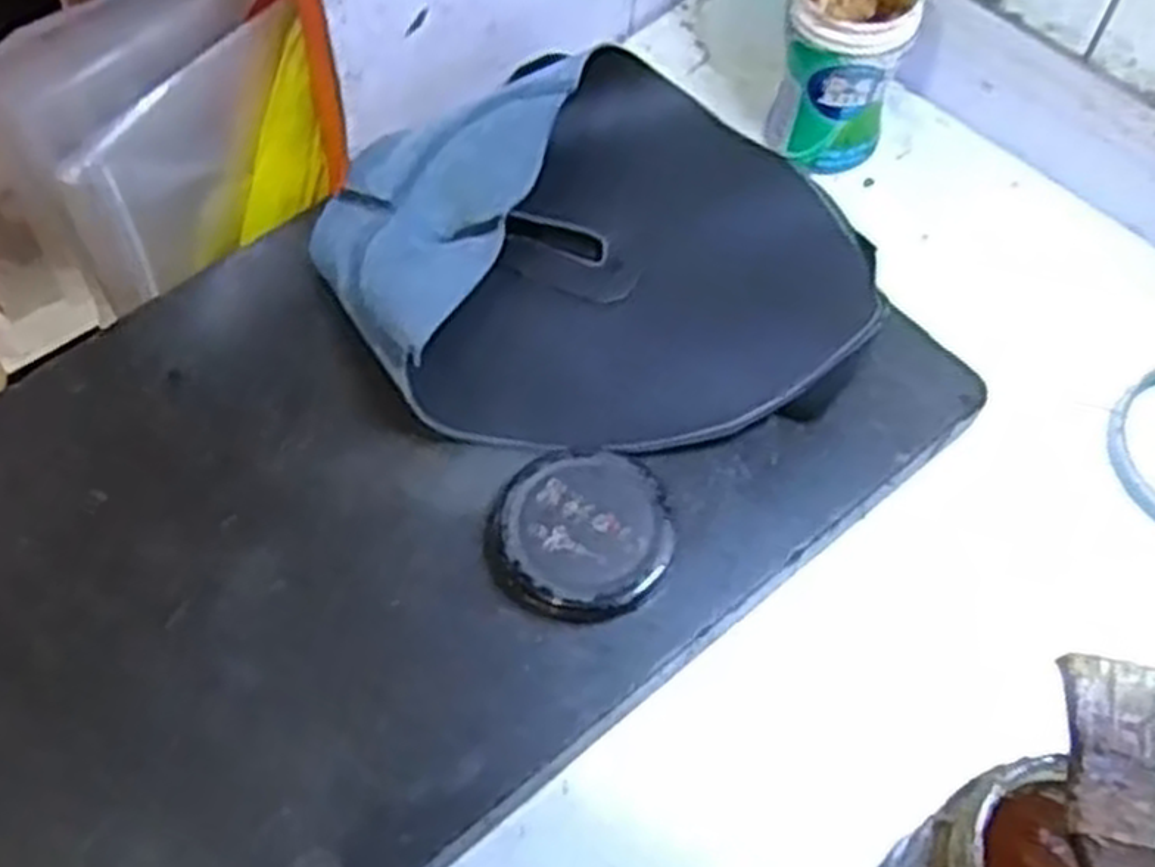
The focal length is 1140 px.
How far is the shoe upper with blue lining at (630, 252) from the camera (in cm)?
44.5
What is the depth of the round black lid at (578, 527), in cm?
40.8
